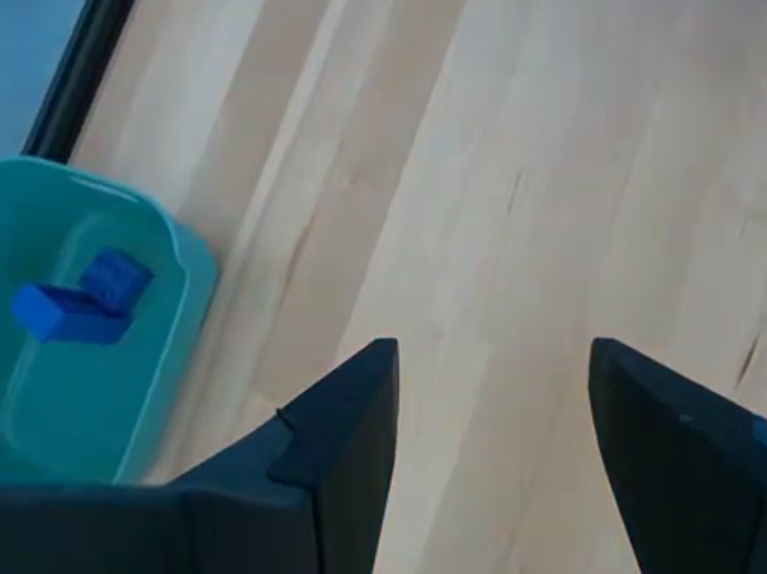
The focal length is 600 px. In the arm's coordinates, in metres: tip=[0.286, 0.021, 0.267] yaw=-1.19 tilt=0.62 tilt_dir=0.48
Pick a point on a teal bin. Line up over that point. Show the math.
Teal bin: pixel (4, 409)
Spot straight below the gripper: (483, 418)
Gap right in the image ≈ -0.317 m
Gap up in the image ≈ 0.005 m
Image right, in the arm's axes = (cos(yaw), sin(yaw)) = (cos(-1.19), sin(-1.19)) = (0.372, -0.928)
Image up, in the arm's axes = (-sin(yaw), cos(yaw)) = (0.928, 0.372)
Move = gap right · image right + gap up · image up = -0.317 · (0.372, -0.928) + 0.005 · (0.928, 0.372) = (-0.113, 0.296) m
New position = tip + move = (0.286, 0.021) + (-0.113, 0.296) = (0.173, 0.317) m
Length of the move = √((-0.113)² + 0.296²) = 0.317 m
Lined up before the move (within 0.02 m)? 0.317 ≥ 0.02, so no
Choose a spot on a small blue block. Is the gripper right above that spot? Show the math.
Small blue block: pixel (58, 311)
Spot straight below the gripper: (483, 418)
Gap right in the image ≈ -0.244 m
Gap up in the image ≈ 0.058 m
Image right, in the arm's axes = (cos(yaw), sin(yaw)) = (cos(-1.19), sin(-1.19)) = (0.372, -0.928)
Image up, in the arm's axes = (-sin(yaw), cos(yaw)) = (0.928, 0.372)
Move = gap right · image right + gap up · image up = -0.244 · (0.372, -0.928) + 0.058 · (0.928, 0.372) = (-0.037, 0.248) m
New position = tip + move = (0.286, 0.021) + (-0.037, 0.248) = (0.249, 0.269) m
Length of the move = √((-0.037)² + 0.248²) = 0.251 m
Lined up (within 0.02 m)? 0.251 ≥ 0.02, so no
